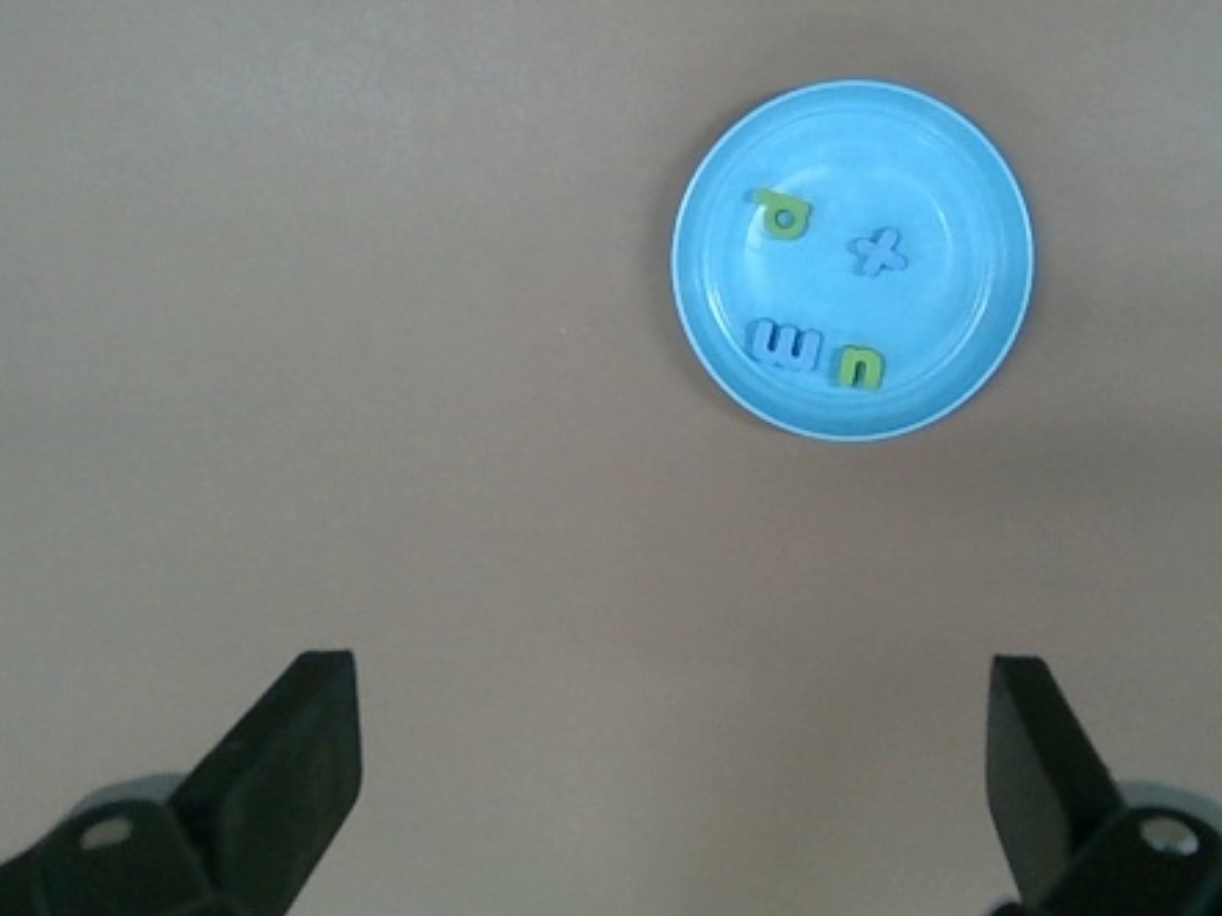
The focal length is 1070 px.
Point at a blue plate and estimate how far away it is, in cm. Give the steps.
Pixel: (850, 260)
Opposite edges: (674, 260), (1033, 260)
Apparent size = 1033 − 674 = 359 px
Real size ≈ 19.9 cm
Depth = focal length × real size / apparent size = 1070 × 19.9 / 359 = 59.3 cm
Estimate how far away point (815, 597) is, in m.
0.64
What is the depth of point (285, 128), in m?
0.61
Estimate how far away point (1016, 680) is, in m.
0.14
